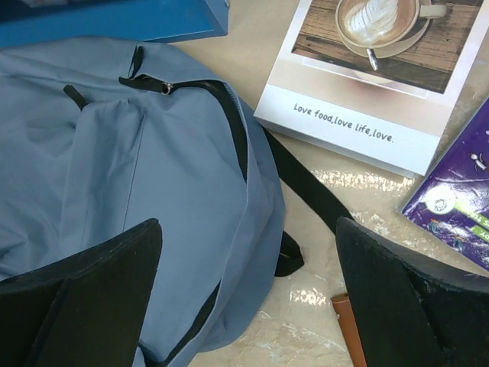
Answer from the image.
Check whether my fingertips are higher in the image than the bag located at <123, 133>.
no
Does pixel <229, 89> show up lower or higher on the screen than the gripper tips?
higher
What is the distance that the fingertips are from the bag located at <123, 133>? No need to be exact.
24 cm
